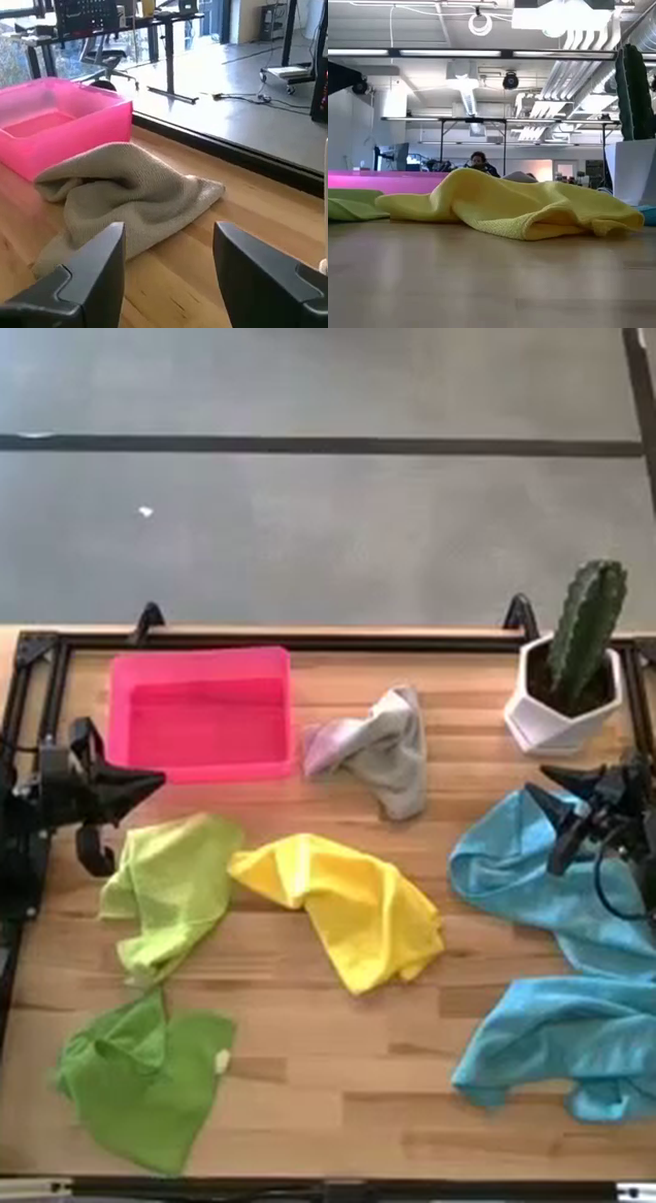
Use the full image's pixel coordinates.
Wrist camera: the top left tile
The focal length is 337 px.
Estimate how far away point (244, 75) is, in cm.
377.2
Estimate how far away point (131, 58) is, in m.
4.22
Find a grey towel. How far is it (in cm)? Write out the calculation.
Pixel: (126, 193)
Edges: (111, 142), (134, 256)
Span in the image = sqrt((134 - 111)**2 + (256 - 142)**2) = 116 px
Physical span ~ 11.4 cm
Depth = focal length * physical span / span in the image = 337 * 11.4 / 116 = 33.1 cm
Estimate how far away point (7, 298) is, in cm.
26.7
